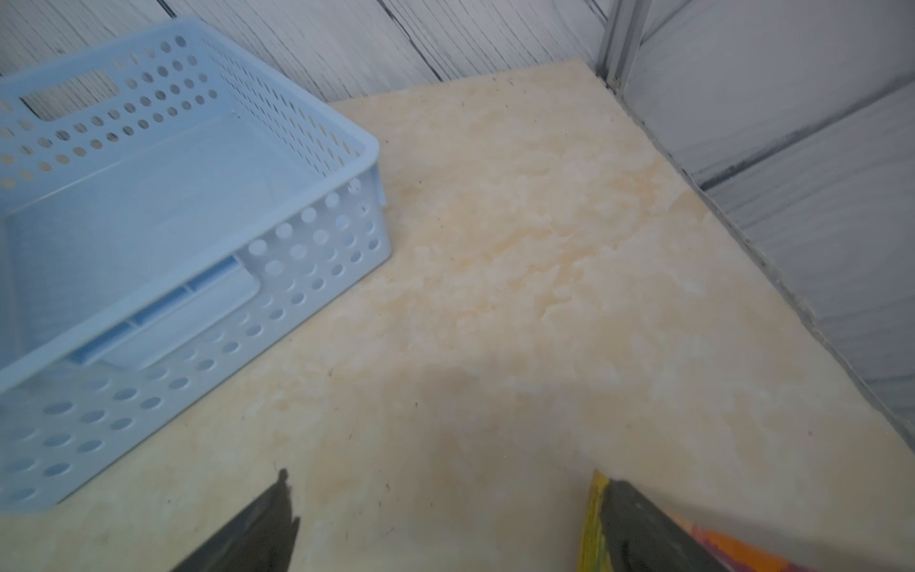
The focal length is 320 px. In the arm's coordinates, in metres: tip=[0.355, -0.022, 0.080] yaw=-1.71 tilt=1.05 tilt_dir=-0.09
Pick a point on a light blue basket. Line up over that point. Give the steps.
Light blue basket: pixel (317, 258)
Spot straight below the gripper: (463, 505)
Gap right in the picture ≈ -0.080 m
Gap up in the picture ≈ 0.109 m
Picture right, in the arm's axes = (cos(yaw), sin(yaw)) = (cos(-1.71), sin(-1.71)) = (-0.139, -0.990)
Picture up, in the arm's axes = (-sin(yaw), cos(yaw)) = (0.990, -0.139)
Move = gap right × picture right + gap up × picture up = -0.080 × (-0.139, -0.990) + 0.109 × (0.990, -0.139) = (0.119, 0.064) m
New position = tip + move = (0.355, -0.022) + (0.119, 0.064) = (0.474, 0.042) m
Length of the move = √(0.119² + 0.064²) = 0.135 m
Lined up before the move (within 0.02 m)? 0.135 ≥ 0.02, so no
